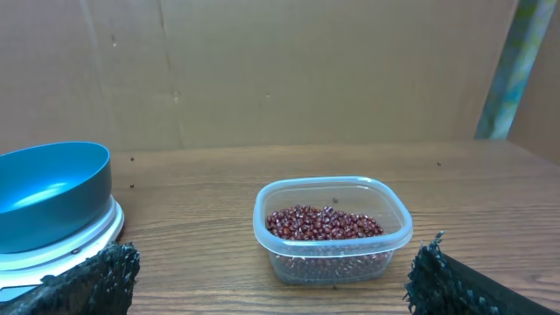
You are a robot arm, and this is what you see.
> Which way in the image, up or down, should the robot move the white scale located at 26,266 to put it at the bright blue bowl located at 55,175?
up
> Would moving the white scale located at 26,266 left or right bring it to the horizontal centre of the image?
right
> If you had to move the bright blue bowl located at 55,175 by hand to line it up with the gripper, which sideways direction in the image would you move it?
right
